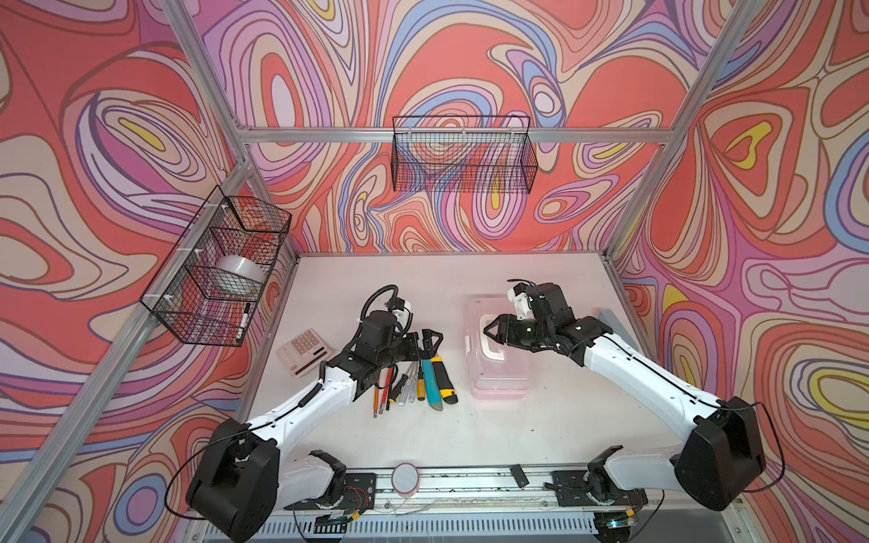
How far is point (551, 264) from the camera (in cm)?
127.1
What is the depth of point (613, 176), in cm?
105.5
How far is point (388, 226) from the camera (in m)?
1.188
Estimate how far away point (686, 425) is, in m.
0.435
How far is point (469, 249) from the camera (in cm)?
127.0
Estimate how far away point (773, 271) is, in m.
0.656
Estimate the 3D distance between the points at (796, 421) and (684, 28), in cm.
86.3
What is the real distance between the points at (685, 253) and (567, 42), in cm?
61.8
